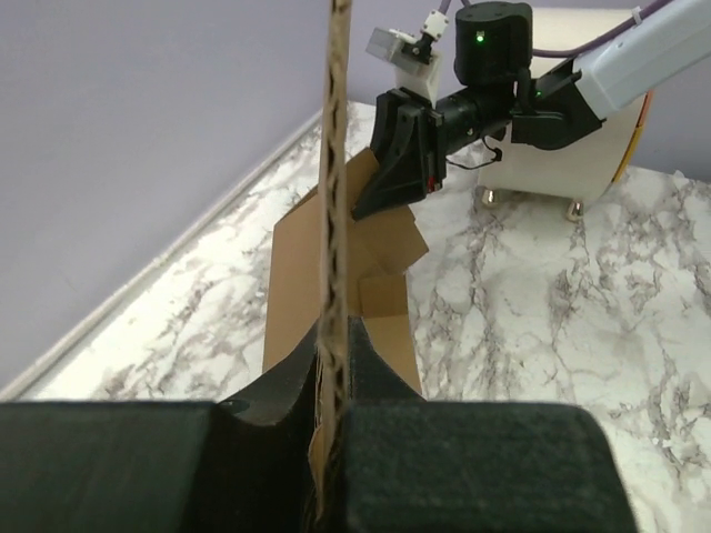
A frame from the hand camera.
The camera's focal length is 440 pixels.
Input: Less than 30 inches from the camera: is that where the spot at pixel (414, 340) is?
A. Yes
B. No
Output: A.
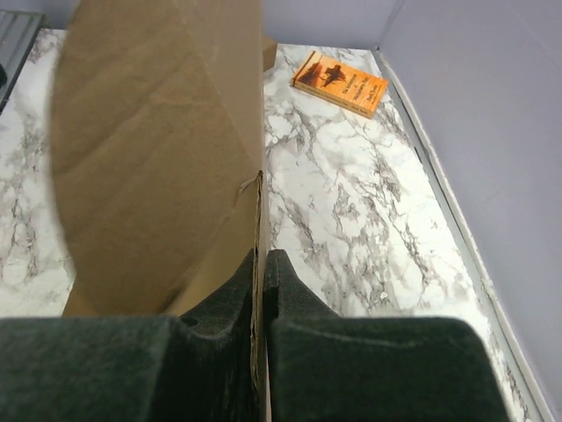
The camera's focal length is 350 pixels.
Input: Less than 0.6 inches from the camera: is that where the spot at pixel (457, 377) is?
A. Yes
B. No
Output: B.
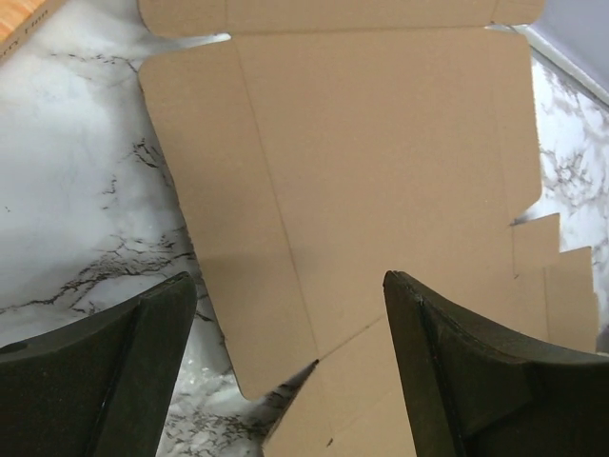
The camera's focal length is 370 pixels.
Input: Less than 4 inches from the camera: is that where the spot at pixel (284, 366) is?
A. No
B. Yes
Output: A.
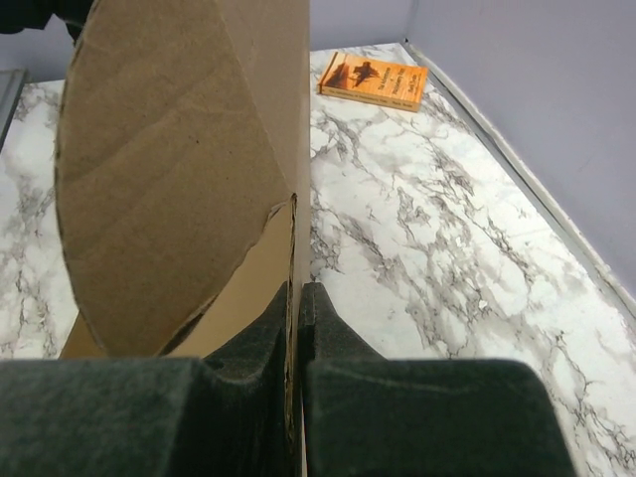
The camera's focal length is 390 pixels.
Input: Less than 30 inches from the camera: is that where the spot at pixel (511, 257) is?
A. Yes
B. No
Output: A.
